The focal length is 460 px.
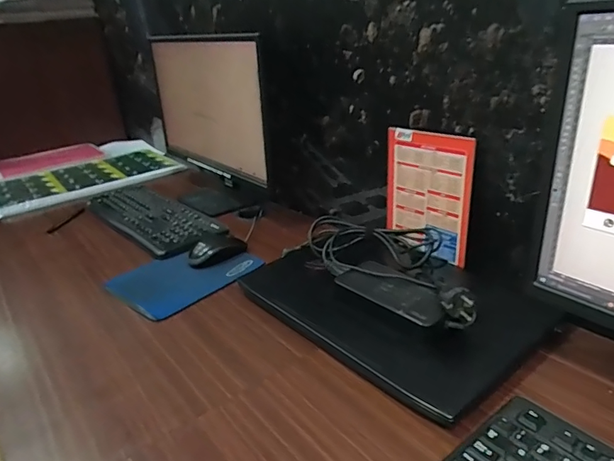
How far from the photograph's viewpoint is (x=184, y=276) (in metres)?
0.758

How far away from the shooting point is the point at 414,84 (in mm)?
694

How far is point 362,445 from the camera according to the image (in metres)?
0.435

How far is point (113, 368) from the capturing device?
56.1 centimetres

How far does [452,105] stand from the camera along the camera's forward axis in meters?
0.654

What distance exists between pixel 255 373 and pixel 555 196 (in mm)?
381

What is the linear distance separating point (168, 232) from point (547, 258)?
66.7cm

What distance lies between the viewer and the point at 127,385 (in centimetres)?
53.7

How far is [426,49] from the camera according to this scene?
662mm

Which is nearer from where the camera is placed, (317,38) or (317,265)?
(317,265)

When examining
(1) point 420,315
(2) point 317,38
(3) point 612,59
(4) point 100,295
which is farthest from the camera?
(2) point 317,38

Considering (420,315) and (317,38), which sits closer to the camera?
(420,315)

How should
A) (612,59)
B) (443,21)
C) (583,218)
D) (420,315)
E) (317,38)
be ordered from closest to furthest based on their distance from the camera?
(612,59) < (583,218) < (420,315) < (443,21) < (317,38)

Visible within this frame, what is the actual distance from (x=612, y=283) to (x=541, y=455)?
17.3cm

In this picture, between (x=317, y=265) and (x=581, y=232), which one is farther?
(x=317, y=265)

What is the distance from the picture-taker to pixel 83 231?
100.0cm

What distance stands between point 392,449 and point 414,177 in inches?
16.25

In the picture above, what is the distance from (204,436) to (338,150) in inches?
22.62

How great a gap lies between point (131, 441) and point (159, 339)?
6.61 inches

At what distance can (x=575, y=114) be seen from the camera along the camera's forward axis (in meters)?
0.422

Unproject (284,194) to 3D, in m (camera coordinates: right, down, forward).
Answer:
(-0.056, -0.088, 1.135)

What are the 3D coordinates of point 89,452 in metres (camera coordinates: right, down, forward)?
(-0.219, 0.223, 0.467)

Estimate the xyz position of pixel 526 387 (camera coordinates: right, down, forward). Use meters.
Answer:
(0.233, 0.166, 0.492)
